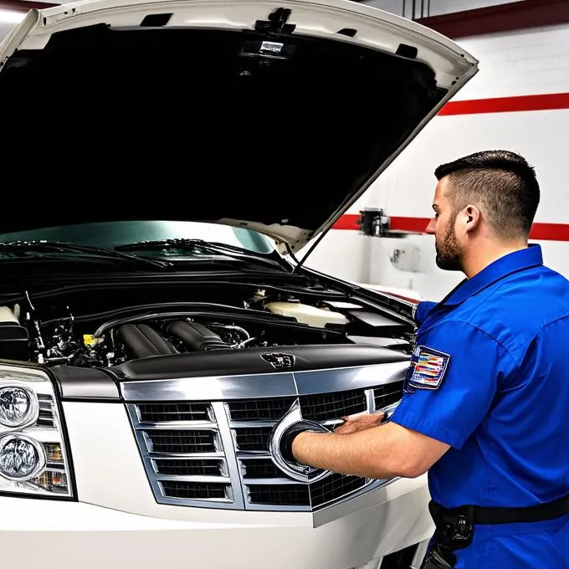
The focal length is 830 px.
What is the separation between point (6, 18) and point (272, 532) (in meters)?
8.86

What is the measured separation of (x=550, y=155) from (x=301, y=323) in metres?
5.09

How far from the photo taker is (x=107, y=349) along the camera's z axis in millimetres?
2560

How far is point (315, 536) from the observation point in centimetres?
209

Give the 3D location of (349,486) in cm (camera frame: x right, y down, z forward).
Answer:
(18, 55, 224)

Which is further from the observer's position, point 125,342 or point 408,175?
point 408,175

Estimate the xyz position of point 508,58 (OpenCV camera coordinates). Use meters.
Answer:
(2.03, -2.05, 7.85)

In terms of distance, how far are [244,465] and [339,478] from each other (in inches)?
11.5

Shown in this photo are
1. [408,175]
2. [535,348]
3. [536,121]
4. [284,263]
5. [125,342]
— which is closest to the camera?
[535,348]

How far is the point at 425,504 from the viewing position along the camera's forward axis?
2.41 meters

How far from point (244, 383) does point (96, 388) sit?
14.7 inches

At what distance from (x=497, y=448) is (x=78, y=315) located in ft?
5.27

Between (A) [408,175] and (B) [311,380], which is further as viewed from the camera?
(A) [408,175]

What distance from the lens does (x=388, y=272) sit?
9.14 m

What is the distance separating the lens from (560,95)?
7327 millimetres

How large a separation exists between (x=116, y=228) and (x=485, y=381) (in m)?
2.28

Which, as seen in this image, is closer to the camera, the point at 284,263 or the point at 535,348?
the point at 535,348

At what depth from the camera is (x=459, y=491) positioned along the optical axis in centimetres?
191

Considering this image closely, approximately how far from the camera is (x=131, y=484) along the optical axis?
195cm

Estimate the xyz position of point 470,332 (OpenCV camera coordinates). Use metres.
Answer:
(0.40, 0.11, 1.83)

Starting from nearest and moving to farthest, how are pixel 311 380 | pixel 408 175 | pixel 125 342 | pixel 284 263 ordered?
pixel 311 380 → pixel 125 342 → pixel 284 263 → pixel 408 175

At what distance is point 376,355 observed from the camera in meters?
2.43

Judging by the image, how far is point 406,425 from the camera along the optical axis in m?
1.83
